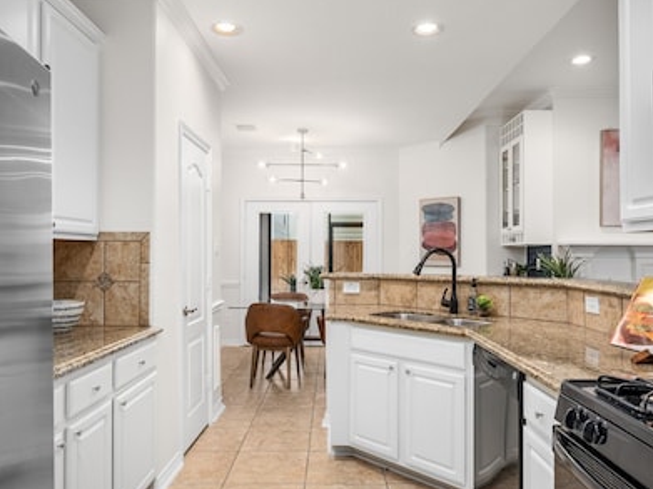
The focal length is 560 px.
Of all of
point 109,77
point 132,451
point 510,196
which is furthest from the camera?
point 510,196

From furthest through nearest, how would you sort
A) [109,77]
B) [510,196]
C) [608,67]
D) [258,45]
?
[510,196]
[608,67]
[258,45]
[109,77]

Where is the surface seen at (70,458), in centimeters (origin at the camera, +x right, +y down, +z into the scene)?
(-87, 73, 190)

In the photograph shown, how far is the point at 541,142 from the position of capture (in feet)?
16.8

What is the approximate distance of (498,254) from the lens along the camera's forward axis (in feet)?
20.0

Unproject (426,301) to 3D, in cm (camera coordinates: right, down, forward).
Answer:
(64, 36, 357)

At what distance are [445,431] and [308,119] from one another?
154 inches

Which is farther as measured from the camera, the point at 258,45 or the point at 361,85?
the point at 361,85

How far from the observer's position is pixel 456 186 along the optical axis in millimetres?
6541

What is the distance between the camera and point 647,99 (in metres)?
1.81

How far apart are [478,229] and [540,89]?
1656 mm

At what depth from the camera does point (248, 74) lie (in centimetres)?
434

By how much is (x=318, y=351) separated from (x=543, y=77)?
12.9 feet

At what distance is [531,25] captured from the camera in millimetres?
3375

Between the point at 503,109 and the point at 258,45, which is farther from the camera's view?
the point at 503,109

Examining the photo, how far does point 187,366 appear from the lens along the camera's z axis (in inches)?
131

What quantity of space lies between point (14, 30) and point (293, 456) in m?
2.61

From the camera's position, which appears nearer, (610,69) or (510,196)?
(610,69)

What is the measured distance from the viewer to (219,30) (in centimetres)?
346

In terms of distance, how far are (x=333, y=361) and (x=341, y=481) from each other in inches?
26.8

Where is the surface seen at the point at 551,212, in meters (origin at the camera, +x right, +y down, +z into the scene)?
(1.99, -0.28, 4.93)

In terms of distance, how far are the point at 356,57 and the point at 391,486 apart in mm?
2808

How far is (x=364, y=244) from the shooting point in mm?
7274
